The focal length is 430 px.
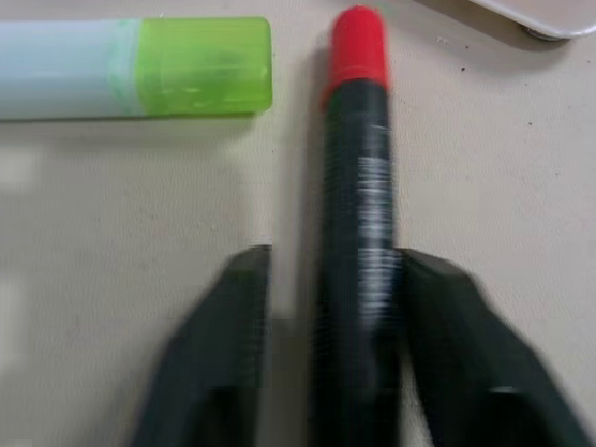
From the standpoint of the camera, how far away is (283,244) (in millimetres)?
106

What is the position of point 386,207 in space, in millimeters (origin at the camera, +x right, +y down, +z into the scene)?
(22, -4, 104)

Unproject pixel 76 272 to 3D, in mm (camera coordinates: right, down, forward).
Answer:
(-55, 12, 105)

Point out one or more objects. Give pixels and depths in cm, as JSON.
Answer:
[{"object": "red marker", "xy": [357, 246], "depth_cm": 9.6}]

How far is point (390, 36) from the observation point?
0.132 m

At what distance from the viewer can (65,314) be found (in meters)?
0.101

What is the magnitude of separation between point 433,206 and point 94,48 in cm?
9.5

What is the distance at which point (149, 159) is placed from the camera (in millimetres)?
118

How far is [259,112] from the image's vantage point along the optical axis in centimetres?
12.2

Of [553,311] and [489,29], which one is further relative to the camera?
[489,29]

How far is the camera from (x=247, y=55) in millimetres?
108

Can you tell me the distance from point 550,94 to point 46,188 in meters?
0.147

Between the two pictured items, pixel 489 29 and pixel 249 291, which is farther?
pixel 489 29

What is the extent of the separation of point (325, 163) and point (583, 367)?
0.263 ft

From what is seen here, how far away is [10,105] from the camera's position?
0.371 ft

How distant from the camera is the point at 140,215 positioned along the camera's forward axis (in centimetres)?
11.1

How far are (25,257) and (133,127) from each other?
0.147 feet
